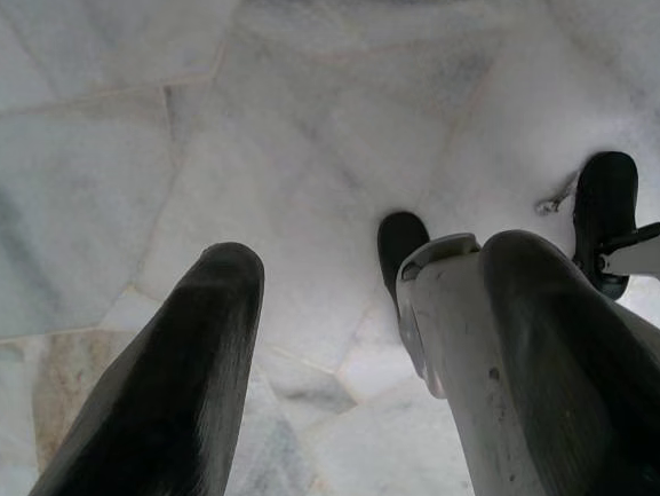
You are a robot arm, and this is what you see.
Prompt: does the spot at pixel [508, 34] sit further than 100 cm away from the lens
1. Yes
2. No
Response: 2

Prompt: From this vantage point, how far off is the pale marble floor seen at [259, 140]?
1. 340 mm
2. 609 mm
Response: 2

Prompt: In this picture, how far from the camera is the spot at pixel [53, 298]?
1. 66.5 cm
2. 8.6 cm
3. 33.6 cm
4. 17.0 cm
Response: 1

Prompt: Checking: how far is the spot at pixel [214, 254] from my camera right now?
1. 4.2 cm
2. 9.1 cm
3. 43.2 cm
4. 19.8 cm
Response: 2

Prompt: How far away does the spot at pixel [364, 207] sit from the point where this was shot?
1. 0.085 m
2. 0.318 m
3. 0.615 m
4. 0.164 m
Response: 3

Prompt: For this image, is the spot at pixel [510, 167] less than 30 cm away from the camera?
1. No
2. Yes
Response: 1

